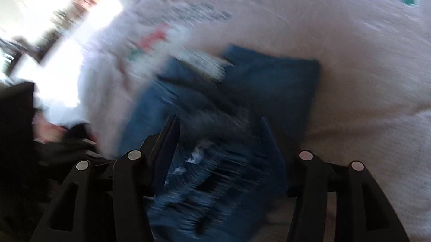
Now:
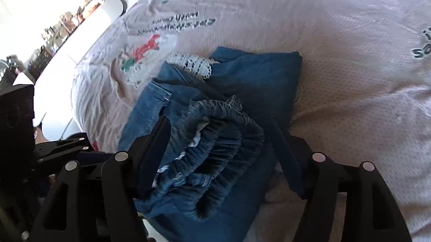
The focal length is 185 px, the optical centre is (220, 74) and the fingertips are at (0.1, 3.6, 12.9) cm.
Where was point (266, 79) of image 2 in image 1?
[281, 88]
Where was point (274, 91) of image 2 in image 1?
[288, 102]
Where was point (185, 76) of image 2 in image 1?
[194, 76]
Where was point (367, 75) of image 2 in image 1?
[386, 91]
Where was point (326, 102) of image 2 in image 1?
[342, 119]
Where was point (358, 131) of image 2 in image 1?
[371, 153]
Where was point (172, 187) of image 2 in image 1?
[171, 203]
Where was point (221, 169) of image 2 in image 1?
[225, 188]
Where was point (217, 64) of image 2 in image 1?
[230, 66]
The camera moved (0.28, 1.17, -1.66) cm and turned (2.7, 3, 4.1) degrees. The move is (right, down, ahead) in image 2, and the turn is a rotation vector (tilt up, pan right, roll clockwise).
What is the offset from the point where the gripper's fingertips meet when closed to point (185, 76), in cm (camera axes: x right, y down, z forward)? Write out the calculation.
In image 1: (194, 76)
Lens distortion: small
With the camera's turn undone = (194, 76) rotated by (-2.7, -3, -4.1) degrees = (185, 87)
Disparity in y = 87 - 76 = 11 px
Pixels from centre = 87 - 74 = 13 px
Depth = (focal length * move down - pixels from centre * move ahead) / disparity = (185 * 1.17 - 13 * (-1.66)) / 11 = (216.45 - (-21.58)) / 11 = 238.03 / 11 = 21.6 cm
Right of the camera = (x - centre x) * depth / focal length = (185 - 220) * 21.6 / 185 = -4.1 cm
Down from the camera = (y - centre y) * depth / focal length = (76 - 74) * 21.6 / 185 = 0.2 cm
Offset = (right, down, depth) - fingertips = (-4.1, 0.2, 21.6) - (0.1, 3.6, 12.9) = (-4.2, -3.4, 8.7) cm
Is that point where the fingertips would close? no
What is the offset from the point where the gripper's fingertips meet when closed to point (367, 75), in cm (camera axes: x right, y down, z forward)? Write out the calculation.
In image 1: (386, 91)
Lens distortion: too large to triangulate
Depth by eye ~ 15.0 cm
Right of the camera ~ 15.7 cm
Down from the camera ~ 0.1 cm
Offset = (right, down, depth) - fingertips = (15.7, 0.1, 15.0) - (0.1, 3.6, 12.9) = (15.6, -3.5, 2.1) cm
Is that point where the fingertips would close? no
